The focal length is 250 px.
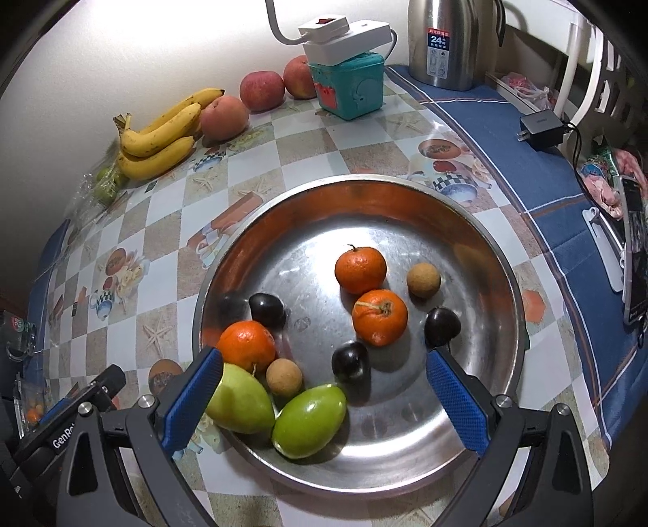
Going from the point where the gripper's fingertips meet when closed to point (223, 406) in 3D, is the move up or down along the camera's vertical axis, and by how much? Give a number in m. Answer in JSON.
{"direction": "down", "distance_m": 0.035}

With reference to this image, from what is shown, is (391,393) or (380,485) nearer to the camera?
(380,485)

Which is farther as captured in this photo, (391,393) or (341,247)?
(341,247)

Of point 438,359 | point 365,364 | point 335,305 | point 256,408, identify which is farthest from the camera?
point 335,305

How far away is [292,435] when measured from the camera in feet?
0.41

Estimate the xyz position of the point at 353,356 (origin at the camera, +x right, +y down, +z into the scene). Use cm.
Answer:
(1.9, 4.8, 14.9)

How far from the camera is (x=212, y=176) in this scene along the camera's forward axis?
279 millimetres

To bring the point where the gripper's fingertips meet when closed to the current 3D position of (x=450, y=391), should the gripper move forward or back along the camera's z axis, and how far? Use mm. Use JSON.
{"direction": "back", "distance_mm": 47}

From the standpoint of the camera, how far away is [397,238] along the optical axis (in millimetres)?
201

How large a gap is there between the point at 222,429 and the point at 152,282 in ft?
0.61

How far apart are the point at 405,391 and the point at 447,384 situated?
8.0 centimetres

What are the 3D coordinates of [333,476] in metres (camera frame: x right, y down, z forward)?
(0.007, 0.126, 0.122)

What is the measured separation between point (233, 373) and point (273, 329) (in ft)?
0.20

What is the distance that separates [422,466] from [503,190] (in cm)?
26.6

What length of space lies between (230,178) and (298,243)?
13.9cm

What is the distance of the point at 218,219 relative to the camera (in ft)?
0.81

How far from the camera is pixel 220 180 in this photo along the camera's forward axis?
0.27 m

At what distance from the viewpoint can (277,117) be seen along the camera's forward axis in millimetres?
315

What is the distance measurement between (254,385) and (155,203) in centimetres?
30.2

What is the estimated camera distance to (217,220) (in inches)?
9.73

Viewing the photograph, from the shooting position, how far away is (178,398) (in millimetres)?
69

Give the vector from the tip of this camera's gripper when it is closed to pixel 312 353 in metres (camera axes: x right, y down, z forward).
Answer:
(-0.009, 0.019, 0.049)

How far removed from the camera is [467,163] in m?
0.22

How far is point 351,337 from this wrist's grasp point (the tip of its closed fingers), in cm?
5.3

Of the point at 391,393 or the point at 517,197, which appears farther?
the point at 517,197

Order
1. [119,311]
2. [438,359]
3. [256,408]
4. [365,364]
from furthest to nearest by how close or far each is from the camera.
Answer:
1. [119,311]
2. [365,364]
3. [256,408]
4. [438,359]

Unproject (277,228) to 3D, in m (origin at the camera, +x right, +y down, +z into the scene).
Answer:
(-0.038, -0.043, 0.206)
